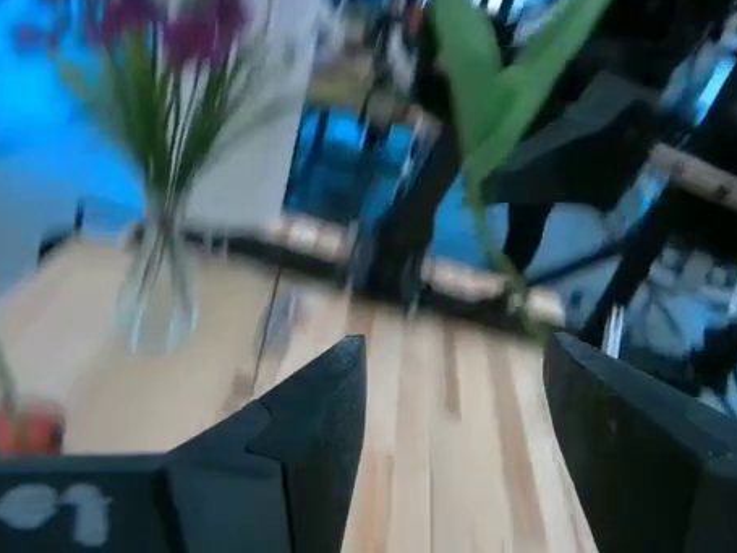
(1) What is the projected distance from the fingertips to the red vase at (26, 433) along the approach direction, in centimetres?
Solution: 8.6 cm
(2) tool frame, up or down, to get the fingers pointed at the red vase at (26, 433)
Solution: Down
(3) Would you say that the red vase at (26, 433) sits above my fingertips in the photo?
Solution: No
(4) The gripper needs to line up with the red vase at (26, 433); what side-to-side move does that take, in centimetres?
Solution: Left: 17.5 cm
